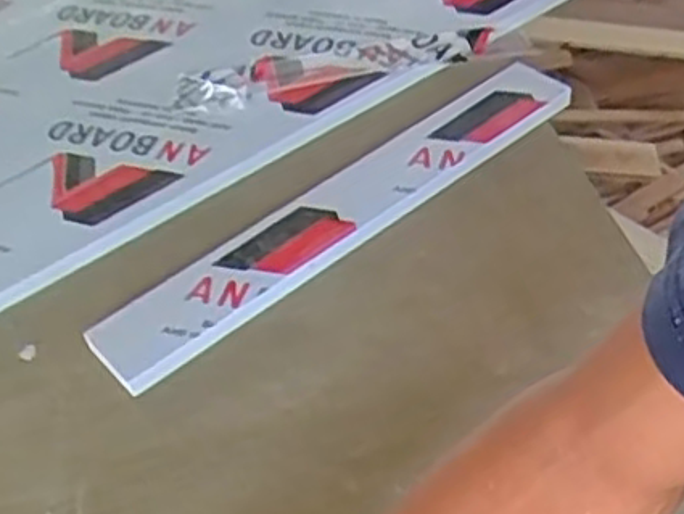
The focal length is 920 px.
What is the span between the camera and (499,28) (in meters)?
0.954

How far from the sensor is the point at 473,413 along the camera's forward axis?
0.640 meters

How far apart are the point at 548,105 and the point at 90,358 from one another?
0.461 m

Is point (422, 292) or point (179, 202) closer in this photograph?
point (422, 292)

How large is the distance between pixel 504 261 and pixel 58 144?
1.457 ft

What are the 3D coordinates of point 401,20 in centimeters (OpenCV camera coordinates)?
(6.1, -24.0, 95.8)

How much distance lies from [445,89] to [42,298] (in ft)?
1.400

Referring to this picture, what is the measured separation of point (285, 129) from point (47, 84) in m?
0.267

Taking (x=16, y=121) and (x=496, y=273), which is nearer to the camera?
(x=496, y=273)

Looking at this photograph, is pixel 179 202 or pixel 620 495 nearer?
pixel 620 495

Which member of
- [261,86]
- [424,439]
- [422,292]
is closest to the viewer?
[424,439]

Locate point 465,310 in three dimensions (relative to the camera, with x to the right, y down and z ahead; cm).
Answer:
(9.8, 4.2, 72.1)

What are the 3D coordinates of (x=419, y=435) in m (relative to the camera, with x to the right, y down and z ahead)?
(0.055, 0.126, 0.638)

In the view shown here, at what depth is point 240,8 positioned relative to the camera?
3.388ft

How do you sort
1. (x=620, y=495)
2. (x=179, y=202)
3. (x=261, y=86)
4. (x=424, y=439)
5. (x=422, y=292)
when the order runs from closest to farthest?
(x=620, y=495) < (x=424, y=439) < (x=422, y=292) < (x=179, y=202) < (x=261, y=86)

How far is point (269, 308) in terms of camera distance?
0.734 metres

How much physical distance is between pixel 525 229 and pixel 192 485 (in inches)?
13.75

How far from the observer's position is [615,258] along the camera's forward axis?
0.733m

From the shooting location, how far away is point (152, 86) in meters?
0.936

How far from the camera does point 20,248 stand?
2.622 feet

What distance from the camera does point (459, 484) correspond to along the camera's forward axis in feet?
1.224

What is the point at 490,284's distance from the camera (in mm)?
739

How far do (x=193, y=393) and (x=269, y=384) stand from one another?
0.059 meters
